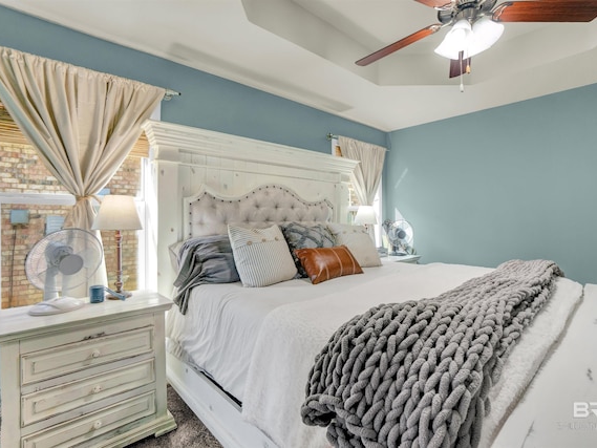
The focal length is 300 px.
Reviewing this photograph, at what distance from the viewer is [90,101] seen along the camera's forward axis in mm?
1914

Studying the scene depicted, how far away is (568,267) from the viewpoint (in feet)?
9.17

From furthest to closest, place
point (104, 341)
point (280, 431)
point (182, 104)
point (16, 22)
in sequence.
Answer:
1. point (182, 104)
2. point (16, 22)
3. point (104, 341)
4. point (280, 431)

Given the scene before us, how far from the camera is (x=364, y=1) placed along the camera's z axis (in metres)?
2.07

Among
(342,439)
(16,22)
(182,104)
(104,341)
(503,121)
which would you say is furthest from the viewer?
(503,121)

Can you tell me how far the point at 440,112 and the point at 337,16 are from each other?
181 centimetres

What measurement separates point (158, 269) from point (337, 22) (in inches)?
88.9

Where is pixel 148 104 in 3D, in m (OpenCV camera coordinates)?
(-1.04, -0.83, 2.11)

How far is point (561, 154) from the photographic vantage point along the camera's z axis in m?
2.81

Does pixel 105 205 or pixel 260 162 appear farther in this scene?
pixel 260 162

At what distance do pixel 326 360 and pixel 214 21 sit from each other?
2.04 metres

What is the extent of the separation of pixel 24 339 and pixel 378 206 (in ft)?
12.1

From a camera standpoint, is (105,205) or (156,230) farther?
(156,230)

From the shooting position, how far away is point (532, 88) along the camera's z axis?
9.01 feet

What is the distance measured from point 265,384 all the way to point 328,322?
346 millimetres

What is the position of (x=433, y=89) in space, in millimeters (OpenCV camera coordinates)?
(1293, -1282, 2829)

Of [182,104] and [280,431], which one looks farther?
[182,104]

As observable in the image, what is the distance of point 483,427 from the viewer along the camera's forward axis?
63 centimetres

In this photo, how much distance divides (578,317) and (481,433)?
1.04 metres

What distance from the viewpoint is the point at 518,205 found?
3.07 meters

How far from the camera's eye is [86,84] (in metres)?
1.90

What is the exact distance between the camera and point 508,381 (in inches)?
29.0

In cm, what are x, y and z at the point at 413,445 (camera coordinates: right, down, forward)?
(23, 45, 60)
